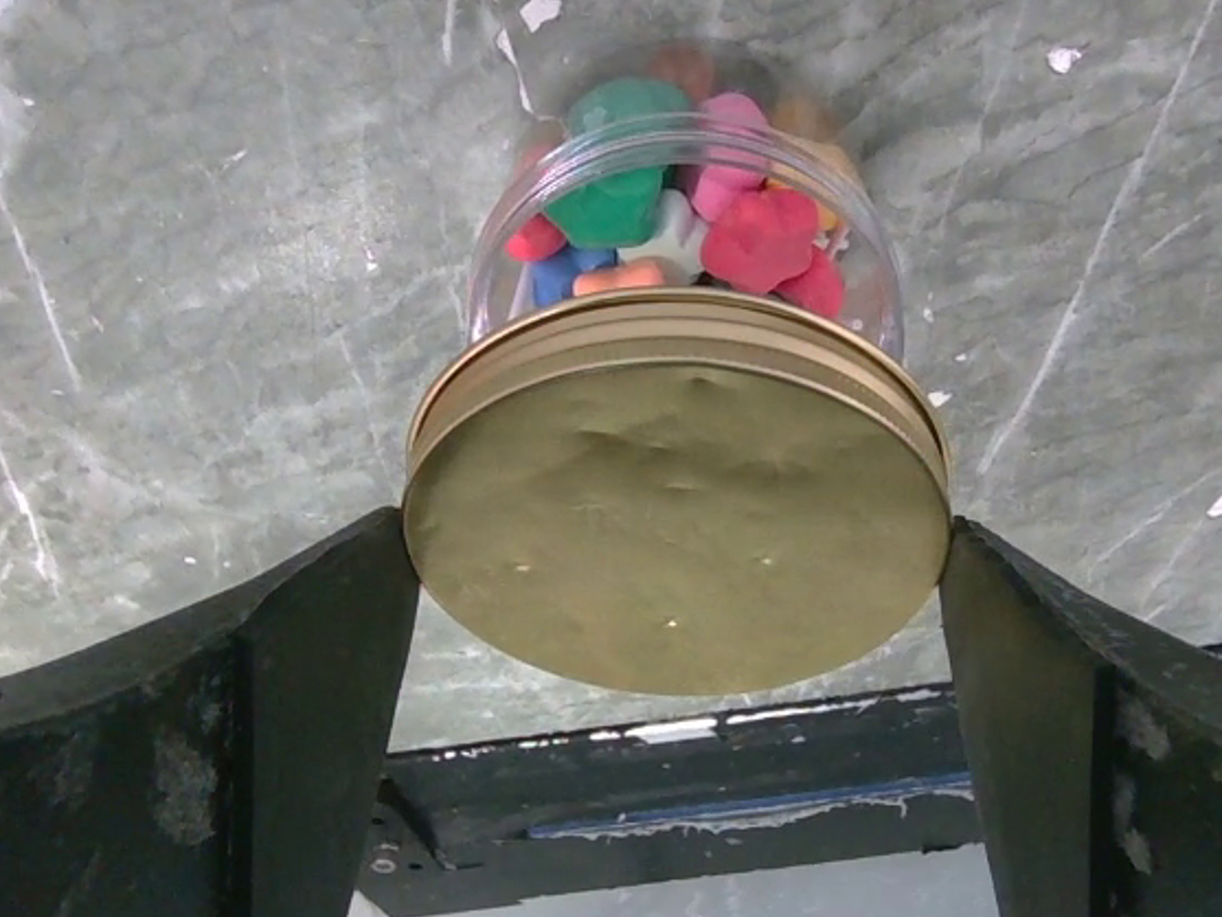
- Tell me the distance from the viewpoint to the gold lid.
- 0.134 m
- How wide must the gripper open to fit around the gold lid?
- 0.075 m
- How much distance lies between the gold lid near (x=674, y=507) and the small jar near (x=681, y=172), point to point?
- 0.079 m
